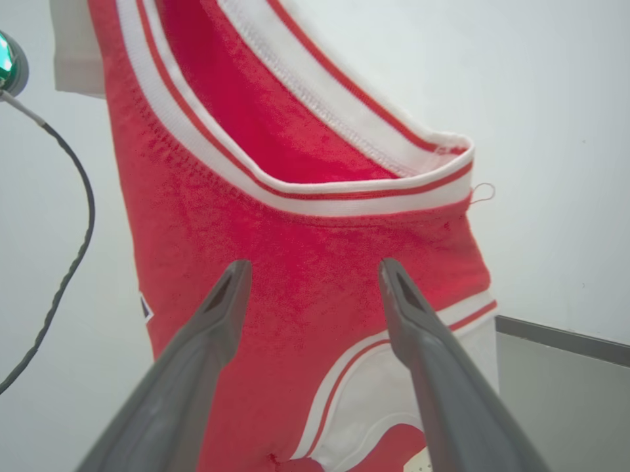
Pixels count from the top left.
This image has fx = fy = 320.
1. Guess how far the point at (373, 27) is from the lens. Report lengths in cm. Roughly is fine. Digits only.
60
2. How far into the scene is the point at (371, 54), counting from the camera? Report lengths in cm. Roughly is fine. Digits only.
63
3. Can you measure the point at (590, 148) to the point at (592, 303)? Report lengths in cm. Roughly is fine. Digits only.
27
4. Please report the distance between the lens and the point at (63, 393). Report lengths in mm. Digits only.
569
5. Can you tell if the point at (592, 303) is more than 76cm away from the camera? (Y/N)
N
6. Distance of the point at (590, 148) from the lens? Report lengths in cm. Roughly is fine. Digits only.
42
